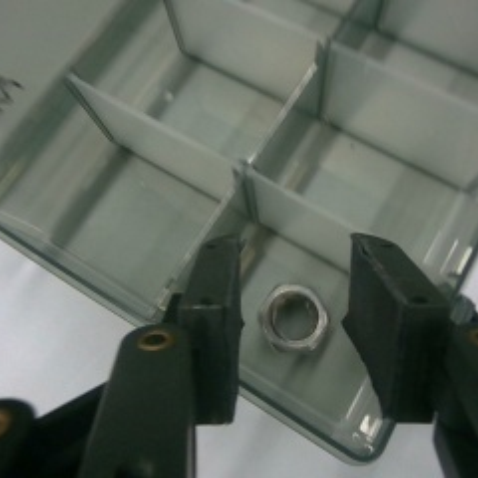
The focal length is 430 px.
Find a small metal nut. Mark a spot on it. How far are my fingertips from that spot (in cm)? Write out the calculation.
Where the fingertips would meet: pixel (299, 267), depth ~ 11.4 cm
Small metal nut: pixel (289, 293), depth ~ 14.4 cm
Forward = object depth - fingertip depth = 14.4 - 11.4 = 3.0 cm
Right of the fingertips ~ -0.1 cm
Down from the fingertips ~ 1.1 cm
Distance = sqrt(forward**2 + right**2 + down**2) = sqrt(3.0**2 + (-0.1)**2 + 1.1**2) = 3.2 cm
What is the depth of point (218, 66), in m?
0.173
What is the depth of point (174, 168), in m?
0.156
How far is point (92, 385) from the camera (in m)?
0.147
